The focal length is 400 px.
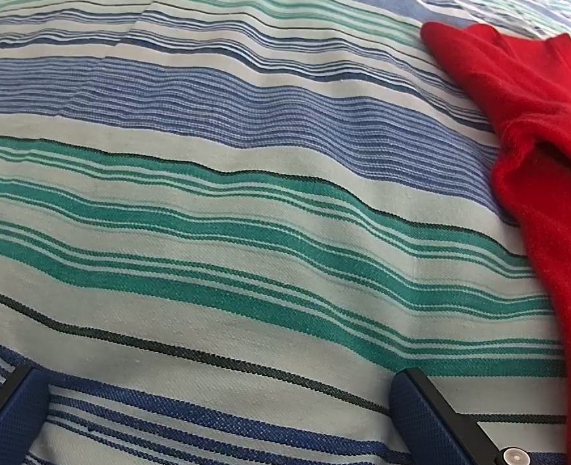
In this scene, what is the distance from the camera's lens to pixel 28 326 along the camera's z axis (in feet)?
0.27

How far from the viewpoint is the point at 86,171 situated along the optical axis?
0.400 feet

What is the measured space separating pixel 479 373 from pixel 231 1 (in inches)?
9.90

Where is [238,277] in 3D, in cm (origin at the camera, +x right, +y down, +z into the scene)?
(-1.2, 1.1, 10.4)

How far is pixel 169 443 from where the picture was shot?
0.07 metres

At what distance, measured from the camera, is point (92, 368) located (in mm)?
81

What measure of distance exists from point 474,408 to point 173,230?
95 millimetres

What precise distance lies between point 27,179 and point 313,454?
0.399ft

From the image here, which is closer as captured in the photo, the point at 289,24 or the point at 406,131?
the point at 406,131

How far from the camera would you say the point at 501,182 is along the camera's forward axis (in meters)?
0.15

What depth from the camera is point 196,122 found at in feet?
0.48

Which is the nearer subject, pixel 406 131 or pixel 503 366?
pixel 503 366

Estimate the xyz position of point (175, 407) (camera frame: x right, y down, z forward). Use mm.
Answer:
(-23, 37, 79)

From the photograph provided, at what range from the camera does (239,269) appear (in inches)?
4.13

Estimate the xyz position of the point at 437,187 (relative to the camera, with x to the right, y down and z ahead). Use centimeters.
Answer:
(5.6, -1.7, 14.1)

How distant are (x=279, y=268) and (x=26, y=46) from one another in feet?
0.66

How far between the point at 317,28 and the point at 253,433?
22.3cm

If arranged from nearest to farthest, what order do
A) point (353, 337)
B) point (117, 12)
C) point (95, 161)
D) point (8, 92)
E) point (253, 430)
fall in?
point (253, 430) → point (353, 337) → point (95, 161) → point (8, 92) → point (117, 12)

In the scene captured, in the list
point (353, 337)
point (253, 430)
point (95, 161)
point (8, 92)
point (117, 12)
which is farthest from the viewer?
point (117, 12)

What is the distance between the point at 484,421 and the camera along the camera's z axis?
86mm

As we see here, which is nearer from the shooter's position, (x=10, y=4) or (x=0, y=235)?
(x=0, y=235)

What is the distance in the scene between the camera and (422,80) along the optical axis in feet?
0.65

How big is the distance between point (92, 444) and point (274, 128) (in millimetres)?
122
